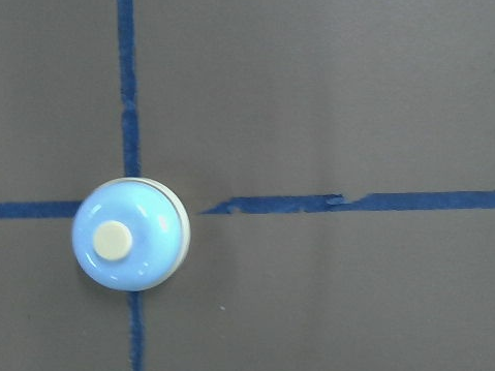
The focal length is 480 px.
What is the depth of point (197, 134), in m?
0.284
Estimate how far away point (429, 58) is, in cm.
27.6
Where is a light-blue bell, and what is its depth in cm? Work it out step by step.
Pixel: (130, 229)
Endpoints: (72, 234), (189, 234)
Span in pixels = 189 − 72 = 117 px
Physical span ≈ 6.3 cm
Depth = focal length × physical span ÷ span in pixels = 480 × 6.3 ÷ 117 = 25.8 cm
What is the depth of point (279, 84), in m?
0.281
